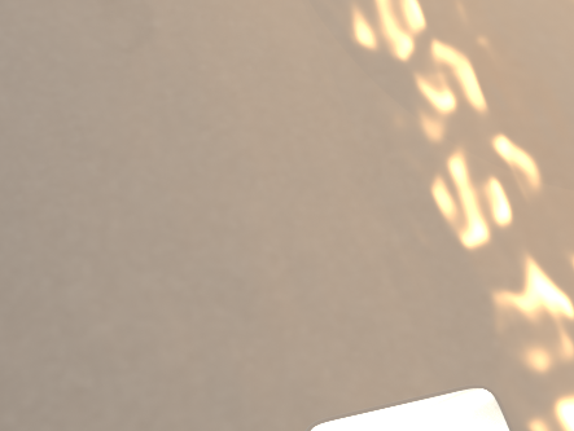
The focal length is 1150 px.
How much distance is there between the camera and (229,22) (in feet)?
9.96

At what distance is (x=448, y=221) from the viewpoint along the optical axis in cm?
284

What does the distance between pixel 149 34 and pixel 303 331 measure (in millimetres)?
902

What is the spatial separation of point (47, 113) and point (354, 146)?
2.51 ft

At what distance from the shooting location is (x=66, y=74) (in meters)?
2.86

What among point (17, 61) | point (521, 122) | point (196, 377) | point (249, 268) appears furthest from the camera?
point (521, 122)

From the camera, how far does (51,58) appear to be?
113 inches

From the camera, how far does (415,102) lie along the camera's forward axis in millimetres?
3012

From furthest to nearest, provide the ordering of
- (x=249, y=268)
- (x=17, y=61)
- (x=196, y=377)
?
(x=17, y=61) → (x=249, y=268) → (x=196, y=377)

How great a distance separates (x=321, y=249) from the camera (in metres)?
2.74

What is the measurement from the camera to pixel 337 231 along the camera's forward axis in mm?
2768

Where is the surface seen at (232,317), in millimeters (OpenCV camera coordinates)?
(-124, 232, 2598)

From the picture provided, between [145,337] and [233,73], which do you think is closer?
[145,337]

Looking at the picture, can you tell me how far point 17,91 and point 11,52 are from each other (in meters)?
0.12

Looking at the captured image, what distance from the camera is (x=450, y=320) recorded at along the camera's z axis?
2.70 meters

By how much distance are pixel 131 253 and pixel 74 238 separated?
136mm

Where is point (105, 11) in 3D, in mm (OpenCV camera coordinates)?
(-471, -531, 2981)

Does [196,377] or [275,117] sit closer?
[196,377]

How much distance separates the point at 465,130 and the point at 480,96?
0.12 metres

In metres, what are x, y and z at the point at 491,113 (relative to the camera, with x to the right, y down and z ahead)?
(0.52, -0.26, 3.04)

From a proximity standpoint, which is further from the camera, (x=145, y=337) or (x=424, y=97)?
(x=424, y=97)

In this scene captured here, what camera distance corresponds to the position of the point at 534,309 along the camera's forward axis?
109 inches

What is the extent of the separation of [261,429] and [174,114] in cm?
84
